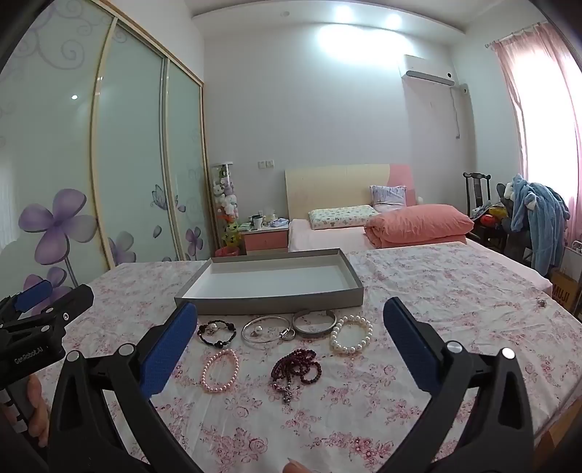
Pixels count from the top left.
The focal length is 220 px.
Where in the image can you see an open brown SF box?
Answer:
no open brown SF box in view
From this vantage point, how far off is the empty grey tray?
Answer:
0.34 meters
